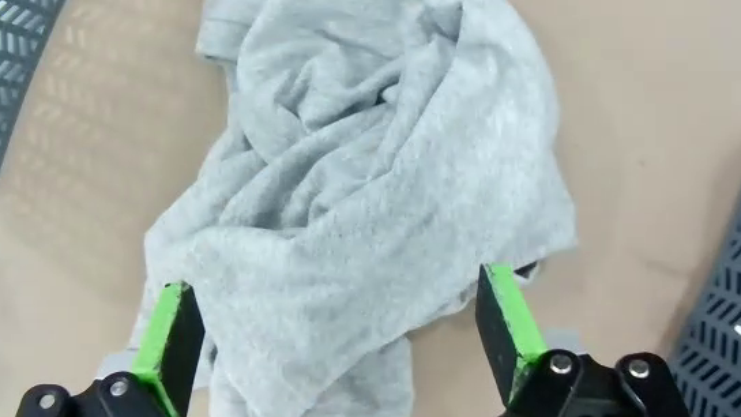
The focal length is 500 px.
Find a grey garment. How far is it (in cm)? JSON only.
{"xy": [361, 230], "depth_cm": 17.4}
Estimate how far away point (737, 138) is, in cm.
24.3
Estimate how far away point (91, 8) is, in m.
0.277
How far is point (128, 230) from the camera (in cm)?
27.4
